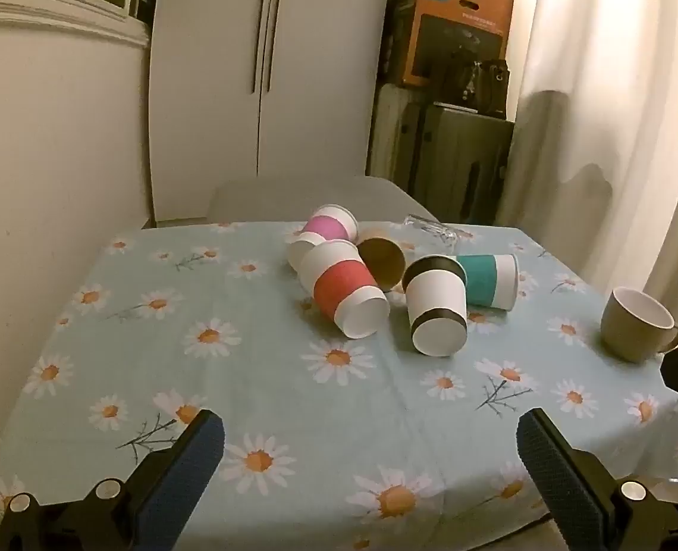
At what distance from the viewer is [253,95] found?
4.621 feet

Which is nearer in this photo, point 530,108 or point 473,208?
point 530,108

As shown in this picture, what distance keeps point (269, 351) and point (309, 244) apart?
151 millimetres

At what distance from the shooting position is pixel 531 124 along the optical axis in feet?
3.495

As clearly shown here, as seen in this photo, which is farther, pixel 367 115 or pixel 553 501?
pixel 367 115

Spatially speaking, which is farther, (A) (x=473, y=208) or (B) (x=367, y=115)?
(B) (x=367, y=115)

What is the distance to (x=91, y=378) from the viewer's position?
285 millimetres

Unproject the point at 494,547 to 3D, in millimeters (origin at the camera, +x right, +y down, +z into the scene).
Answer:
(277, 493, 493)

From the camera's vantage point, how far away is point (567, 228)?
1.014 m

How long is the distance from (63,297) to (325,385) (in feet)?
2.884

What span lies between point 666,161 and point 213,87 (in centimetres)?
161.4

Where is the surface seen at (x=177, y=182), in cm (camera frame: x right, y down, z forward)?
(-73.0, -42.9, 151.5)

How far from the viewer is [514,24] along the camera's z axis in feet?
3.612

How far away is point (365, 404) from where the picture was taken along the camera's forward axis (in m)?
0.294

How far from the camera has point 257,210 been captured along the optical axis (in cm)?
80.2

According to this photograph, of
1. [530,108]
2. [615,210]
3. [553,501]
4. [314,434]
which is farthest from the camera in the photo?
[530,108]

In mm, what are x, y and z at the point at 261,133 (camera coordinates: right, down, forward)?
(-341, -619, 1498)

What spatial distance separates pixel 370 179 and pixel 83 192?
878 millimetres

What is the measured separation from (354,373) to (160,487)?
0.266 m

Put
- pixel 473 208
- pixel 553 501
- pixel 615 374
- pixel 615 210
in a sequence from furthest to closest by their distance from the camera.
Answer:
pixel 473 208 > pixel 615 210 > pixel 615 374 > pixel 553 501

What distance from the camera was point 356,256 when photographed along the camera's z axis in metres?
0.396

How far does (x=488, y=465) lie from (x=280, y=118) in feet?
5.046

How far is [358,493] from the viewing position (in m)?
0.219
